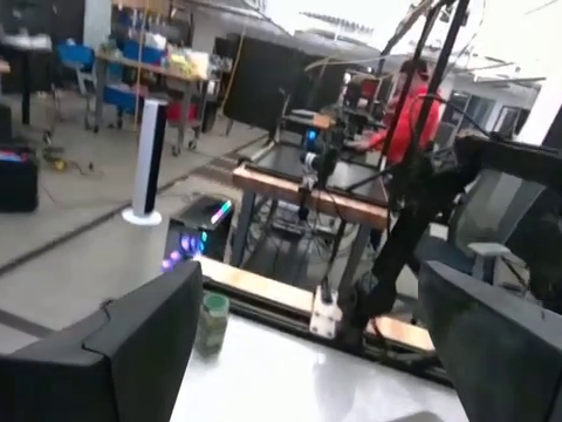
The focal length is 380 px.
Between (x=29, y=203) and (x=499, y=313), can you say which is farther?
(x=29, y=203)

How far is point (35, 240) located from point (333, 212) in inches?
74.88

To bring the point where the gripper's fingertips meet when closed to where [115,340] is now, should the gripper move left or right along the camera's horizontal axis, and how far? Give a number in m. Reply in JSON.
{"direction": "left", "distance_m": 0.037}

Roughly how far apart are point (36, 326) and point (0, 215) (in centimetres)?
125.3

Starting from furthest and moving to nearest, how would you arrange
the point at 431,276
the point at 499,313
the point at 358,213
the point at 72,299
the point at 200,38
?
the point at 200,38, the point at 72,299, the point at 358,213, the point at 431,276, the point at 499,313

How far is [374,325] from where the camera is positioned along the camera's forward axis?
0.818 meters

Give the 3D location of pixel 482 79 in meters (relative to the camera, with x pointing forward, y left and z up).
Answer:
(4.483, -2.397, 1.563)

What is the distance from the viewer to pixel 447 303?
0.299 ft

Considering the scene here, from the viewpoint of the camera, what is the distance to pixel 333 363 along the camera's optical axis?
0.720 m

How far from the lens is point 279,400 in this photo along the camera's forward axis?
61.0cm

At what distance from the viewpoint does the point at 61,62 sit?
15.096ft

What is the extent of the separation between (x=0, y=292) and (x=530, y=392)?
2337mm

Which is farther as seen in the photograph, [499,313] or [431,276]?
[431,276]

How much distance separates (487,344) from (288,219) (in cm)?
288.3

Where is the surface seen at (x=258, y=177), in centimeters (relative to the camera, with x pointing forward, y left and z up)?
(184.4, 11.0, 16.2)

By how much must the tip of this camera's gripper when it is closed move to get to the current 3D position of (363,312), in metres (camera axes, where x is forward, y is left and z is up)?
(0.616, -0.149, -0.174)

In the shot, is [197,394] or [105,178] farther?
[105,178]

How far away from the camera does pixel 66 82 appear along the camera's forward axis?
478.1 cm

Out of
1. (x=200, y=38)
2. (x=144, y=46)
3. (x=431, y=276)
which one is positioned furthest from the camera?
(x=200, y=38)

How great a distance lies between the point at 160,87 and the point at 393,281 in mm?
4915

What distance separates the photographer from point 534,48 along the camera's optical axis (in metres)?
4.129

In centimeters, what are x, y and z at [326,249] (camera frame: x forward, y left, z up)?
(289.6, -34.4, -29.0)

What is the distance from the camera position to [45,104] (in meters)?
5.153

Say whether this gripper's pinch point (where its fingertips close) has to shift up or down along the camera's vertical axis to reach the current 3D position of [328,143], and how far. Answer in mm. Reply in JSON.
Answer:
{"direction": "up", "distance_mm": 332}

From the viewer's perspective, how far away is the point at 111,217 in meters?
2.906

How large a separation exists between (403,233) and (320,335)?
27.6 centimetres

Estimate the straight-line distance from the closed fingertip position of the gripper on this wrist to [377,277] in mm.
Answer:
605
